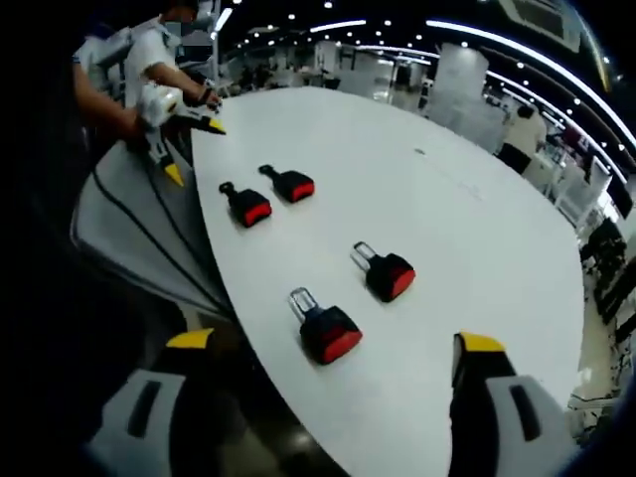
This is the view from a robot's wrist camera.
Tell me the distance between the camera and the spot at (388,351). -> 20.3 cm
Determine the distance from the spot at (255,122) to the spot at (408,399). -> 87.4 cm
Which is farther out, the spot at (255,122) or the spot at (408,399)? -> the spot at (255,122)
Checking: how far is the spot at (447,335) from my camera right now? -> 21.4 cm
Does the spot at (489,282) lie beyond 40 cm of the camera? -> nope
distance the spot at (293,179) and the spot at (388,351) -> 29.8 cm
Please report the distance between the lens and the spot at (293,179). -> 34.9 cm
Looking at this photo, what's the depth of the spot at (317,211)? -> 34.4 cm
